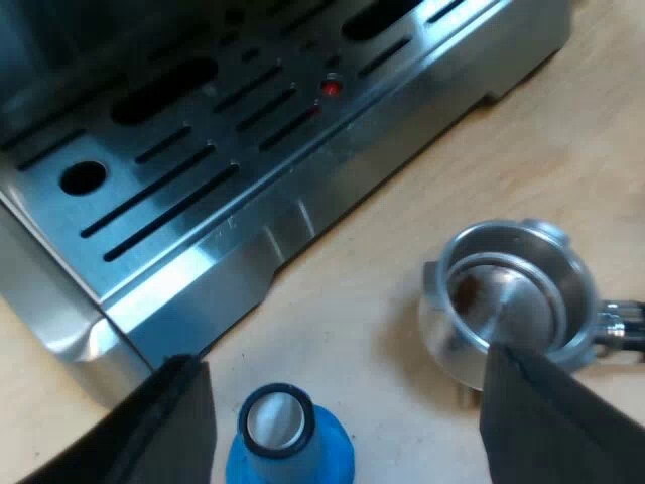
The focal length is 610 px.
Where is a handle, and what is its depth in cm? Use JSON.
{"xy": [621, 318], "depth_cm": 24.4}
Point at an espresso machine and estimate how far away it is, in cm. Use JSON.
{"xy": [186, 140], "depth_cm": 26.7}
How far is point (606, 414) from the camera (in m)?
0.086
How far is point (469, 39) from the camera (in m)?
0.299
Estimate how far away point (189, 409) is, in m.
0.103
